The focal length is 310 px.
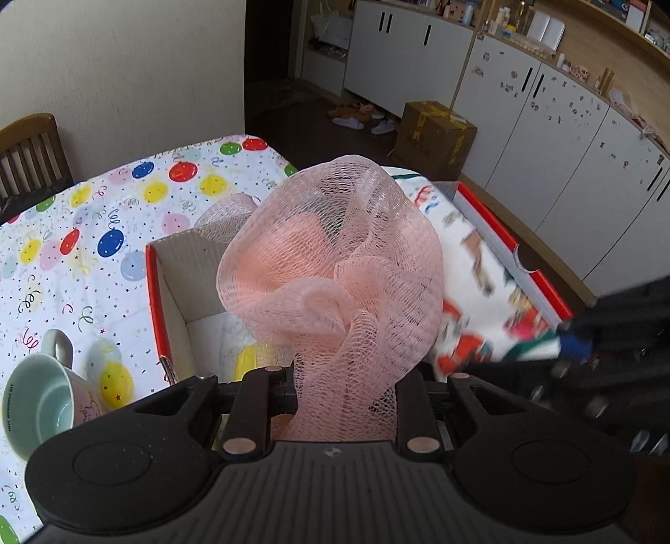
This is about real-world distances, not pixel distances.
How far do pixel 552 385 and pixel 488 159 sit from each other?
175.6cm

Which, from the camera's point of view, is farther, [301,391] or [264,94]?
[264,94]

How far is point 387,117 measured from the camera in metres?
2.074

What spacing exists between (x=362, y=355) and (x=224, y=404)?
0.141 ft

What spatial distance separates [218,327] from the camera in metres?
0.256

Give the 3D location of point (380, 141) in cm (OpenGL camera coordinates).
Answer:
(32.4, 92.4, -195.8)

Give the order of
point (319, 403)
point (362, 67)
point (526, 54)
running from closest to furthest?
point (319, 403) < point (526, 54) < point (362, 67)

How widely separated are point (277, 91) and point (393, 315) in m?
2.782

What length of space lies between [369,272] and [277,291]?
28 mm

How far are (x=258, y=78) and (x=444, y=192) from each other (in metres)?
2.804

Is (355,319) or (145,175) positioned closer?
(355,319)

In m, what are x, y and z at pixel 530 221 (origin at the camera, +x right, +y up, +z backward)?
(1.082, 0.307, -1.443)

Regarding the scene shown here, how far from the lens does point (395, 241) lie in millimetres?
98

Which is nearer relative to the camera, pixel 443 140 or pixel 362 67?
pixel 443 140

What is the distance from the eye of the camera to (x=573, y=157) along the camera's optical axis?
42.56 inches

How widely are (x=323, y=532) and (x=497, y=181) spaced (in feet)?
6.015

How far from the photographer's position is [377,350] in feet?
0.290

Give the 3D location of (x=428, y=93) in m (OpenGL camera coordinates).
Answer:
(0.579, 1.109, -1.583)

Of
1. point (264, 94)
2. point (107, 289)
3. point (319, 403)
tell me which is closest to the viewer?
point (319, 403)

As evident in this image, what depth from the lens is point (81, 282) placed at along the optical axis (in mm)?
259

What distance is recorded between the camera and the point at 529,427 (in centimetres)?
5.5

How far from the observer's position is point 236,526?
0.117 feet

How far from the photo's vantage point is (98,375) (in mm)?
210
